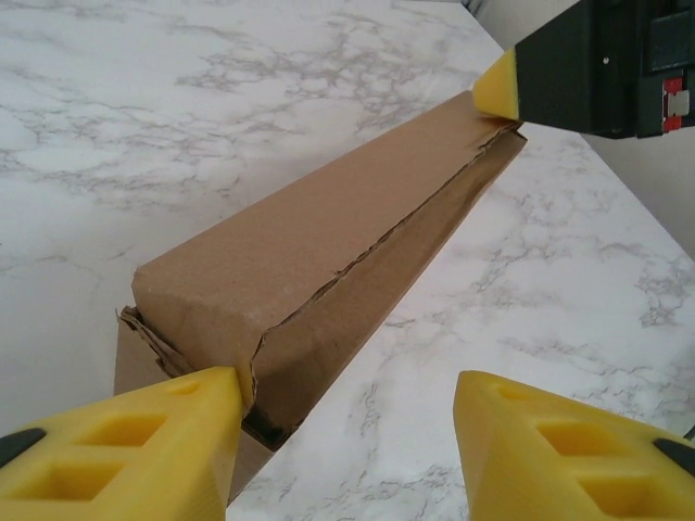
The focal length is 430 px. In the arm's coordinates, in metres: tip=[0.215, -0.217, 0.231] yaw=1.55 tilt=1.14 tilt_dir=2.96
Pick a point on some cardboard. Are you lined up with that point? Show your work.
Cardboard: at (278, 292)
Spot straight below the gripper: (239, 487)
Offset right in the picture ≈ -0.018 m (as if seen from straight overhead; perspective puts the point's pixel right of the landing spot)
Offset up in the picture ≈ 0.023 m
Picture right, in the arm's axes = (cos(yaw), sin(yaw)) = (cos(1.55), sin(1.55)) = (0.021, 1.000)
Picture up, in the arm's axes = (-sin(yaw), cos(yaw)) = (-1.000, 0.021)
Move = offset right * picture right + offset up * picture up = -0.018 * (0.021, 1.000) + 0.023 * (-1.000, 0.021) = (-0.023, -0.018) m
Target = tip + move = (0.215, -0.217) + (-0.023, -0.018) = (0.192, -0.235) m
Distance to move = sqrt((-0.023)^2 + (-0.018)^2) = 0.029 m
Lined up (within 0.02 m)? 0.029 >= 0.02, so no
